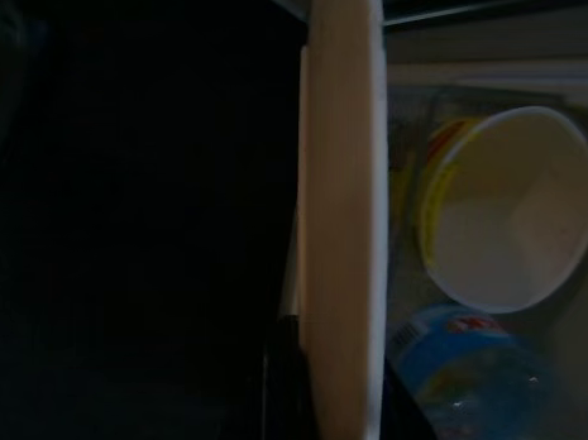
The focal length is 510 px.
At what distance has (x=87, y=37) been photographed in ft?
1.70

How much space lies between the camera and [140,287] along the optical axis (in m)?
0.61

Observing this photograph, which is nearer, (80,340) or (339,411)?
(339,411)

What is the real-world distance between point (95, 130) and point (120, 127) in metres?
0.03

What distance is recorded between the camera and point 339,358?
7.1cm

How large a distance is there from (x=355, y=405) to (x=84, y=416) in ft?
2.17

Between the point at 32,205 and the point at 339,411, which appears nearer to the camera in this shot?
the point at 339,411

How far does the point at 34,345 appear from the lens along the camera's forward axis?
581 mm

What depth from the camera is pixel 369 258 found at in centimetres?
6.5

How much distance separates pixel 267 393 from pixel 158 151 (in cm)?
52.8

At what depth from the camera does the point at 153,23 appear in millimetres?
537

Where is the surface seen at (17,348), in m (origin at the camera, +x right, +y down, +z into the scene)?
(-0.326, 0.151, 0.575)

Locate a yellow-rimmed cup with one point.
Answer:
(512,207)

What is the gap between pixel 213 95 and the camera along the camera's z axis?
0.58m

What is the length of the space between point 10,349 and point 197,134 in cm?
33.4

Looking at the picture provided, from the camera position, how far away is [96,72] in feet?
1.74

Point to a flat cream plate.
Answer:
[342,219]

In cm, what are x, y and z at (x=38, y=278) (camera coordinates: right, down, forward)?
(-29.2, 6.7, 56.3)
